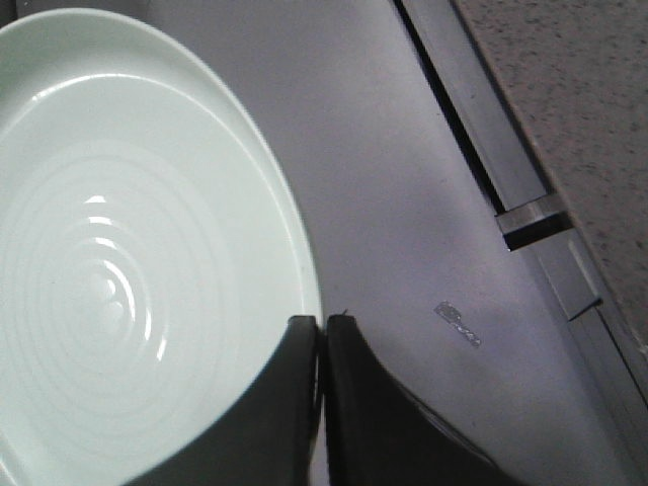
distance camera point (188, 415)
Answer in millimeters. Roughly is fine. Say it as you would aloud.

one hundred forty-six millimetres

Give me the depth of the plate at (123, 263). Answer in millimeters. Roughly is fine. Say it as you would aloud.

one hundred fifty-eight millimetres

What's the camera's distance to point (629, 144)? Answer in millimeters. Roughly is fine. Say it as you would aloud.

two hundred fifty-two millimetres

